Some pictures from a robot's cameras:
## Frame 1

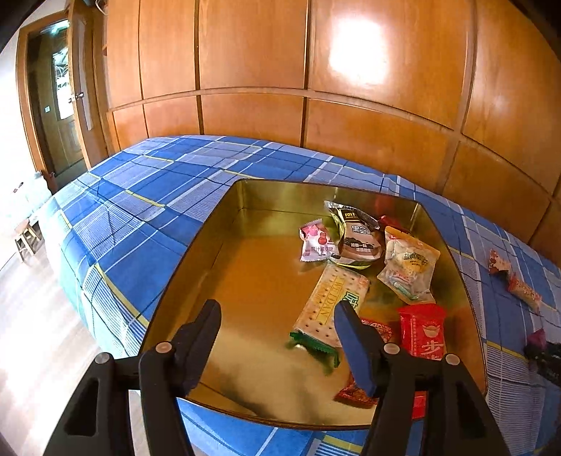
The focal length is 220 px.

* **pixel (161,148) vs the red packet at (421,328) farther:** pixel (161,148)
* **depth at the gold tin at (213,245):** 256 millimeters
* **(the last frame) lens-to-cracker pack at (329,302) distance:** 193 millimeters
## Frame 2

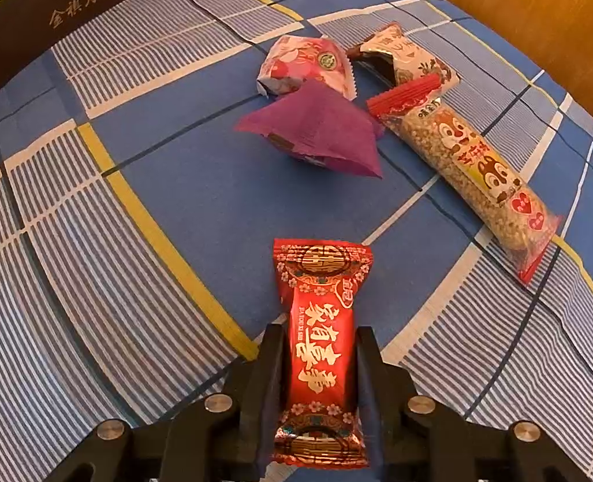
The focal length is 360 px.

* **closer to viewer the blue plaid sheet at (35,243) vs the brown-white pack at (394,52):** the blue plaid sheet
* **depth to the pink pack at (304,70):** 157 millimeters
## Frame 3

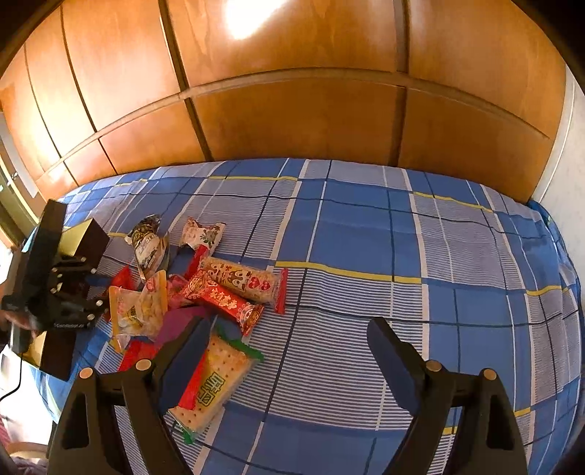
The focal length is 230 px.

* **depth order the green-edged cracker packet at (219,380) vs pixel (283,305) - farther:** pixel (283,305)
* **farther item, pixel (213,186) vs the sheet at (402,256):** pixel (213,186)
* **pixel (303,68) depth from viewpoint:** 265 millimeters
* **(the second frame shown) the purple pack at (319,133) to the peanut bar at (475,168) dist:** 78 millimeters
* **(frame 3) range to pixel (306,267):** 242 millimeters
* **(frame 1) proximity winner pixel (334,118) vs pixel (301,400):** pixel (301,400)
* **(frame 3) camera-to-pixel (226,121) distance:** 371 millimeters
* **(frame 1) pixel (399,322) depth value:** 193 millimeters
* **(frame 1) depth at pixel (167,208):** 345 millimeters
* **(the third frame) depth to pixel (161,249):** 246 millimeters
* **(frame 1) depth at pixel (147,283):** 224 millimeters
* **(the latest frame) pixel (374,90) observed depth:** 267 millimeters
